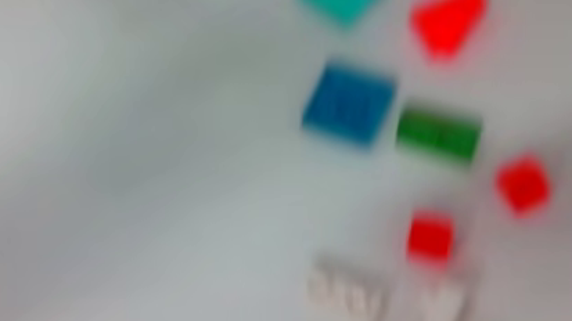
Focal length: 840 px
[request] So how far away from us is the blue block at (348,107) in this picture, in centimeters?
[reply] Somewhere near 34.6 cm.
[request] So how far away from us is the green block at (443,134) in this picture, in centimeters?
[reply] Somewhere near 33.6 cm.
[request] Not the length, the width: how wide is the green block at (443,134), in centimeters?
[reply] About 1.6 cm, judging by the image.
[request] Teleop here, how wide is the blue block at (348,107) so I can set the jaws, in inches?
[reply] I'd say 1.2 in.
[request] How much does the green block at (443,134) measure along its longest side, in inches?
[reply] Estimated 1.2 in.
